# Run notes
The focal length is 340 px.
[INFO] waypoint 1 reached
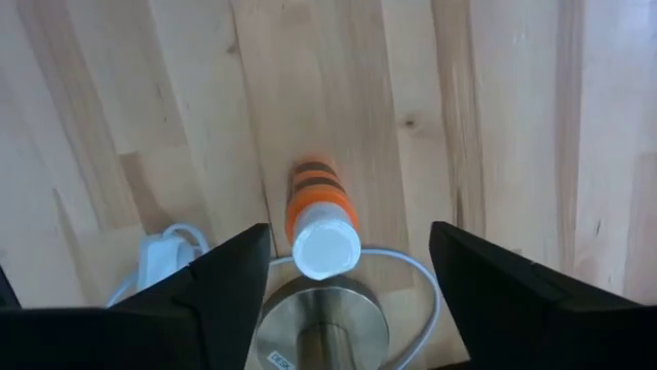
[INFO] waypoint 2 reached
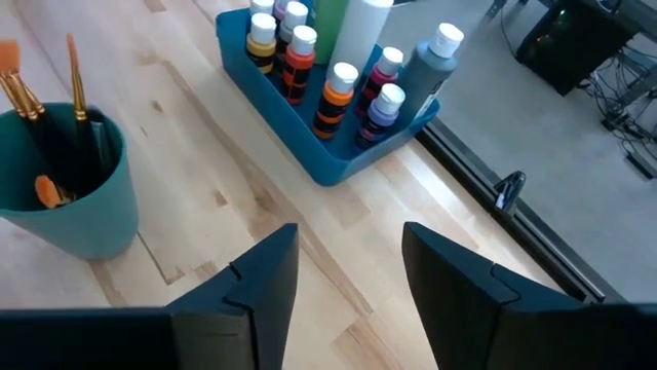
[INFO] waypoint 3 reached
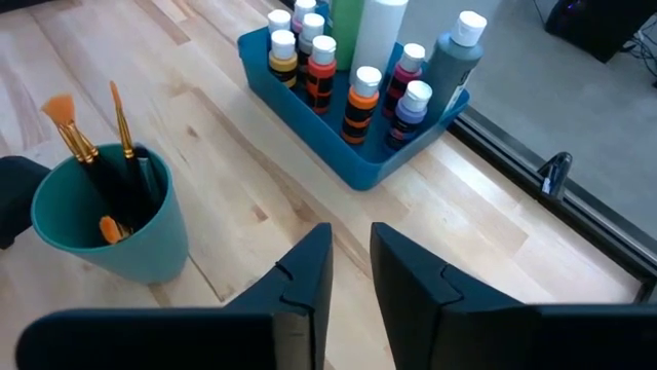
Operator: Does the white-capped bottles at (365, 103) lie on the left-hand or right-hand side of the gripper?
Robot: right
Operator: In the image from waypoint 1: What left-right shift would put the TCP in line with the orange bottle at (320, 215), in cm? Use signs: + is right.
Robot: -1.3
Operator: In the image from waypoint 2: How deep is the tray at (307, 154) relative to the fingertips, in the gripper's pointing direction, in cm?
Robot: 26.5
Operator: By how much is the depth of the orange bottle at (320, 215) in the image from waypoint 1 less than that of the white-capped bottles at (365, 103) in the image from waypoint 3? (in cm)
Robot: 23.7
